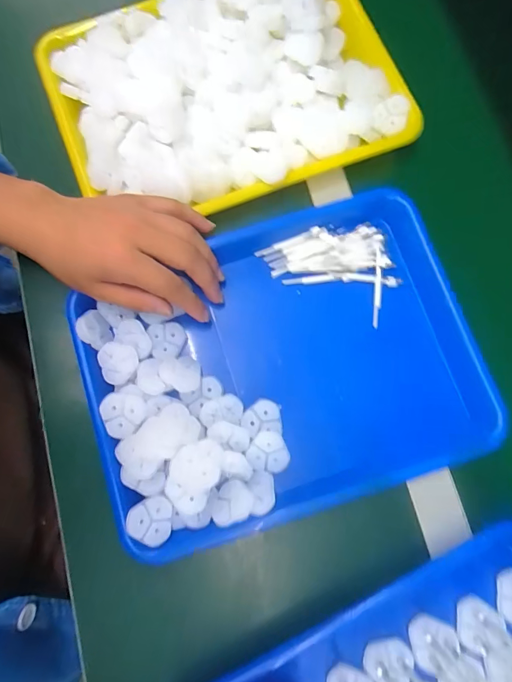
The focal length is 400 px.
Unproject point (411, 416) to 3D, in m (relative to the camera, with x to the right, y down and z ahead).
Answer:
(0.134, 0.065, 0.353)

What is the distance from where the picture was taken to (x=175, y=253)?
319 millimetres

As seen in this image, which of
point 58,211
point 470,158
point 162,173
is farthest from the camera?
point 470,158

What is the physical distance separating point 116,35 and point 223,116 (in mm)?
143

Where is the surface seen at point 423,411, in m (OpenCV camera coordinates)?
(0.145, 0.061, 0.353)

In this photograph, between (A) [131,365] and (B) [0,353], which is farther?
(B) [0,353]

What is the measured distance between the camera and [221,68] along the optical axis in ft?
1.215

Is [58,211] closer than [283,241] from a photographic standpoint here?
Yes

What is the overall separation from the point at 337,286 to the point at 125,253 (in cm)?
19.6

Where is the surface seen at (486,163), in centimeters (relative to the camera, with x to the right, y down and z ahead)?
(44.3, -34.3, 78.0)

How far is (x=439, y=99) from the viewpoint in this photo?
30.40 inches

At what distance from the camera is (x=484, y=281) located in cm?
87.2

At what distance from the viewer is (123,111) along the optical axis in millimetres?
371

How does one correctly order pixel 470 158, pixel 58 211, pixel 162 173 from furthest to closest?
pixel 470 158
pixel 162 173
pixel 58 211

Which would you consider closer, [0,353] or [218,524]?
[218,524]

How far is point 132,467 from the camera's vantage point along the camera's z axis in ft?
1.030

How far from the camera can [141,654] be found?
355 mm

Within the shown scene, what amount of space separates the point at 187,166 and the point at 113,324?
0.537ft

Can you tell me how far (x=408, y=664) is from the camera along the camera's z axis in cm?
31.1

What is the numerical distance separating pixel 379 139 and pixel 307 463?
0.315 meters

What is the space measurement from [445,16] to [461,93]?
0.125m

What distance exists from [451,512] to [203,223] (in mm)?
331

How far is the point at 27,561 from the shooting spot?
0.370 m
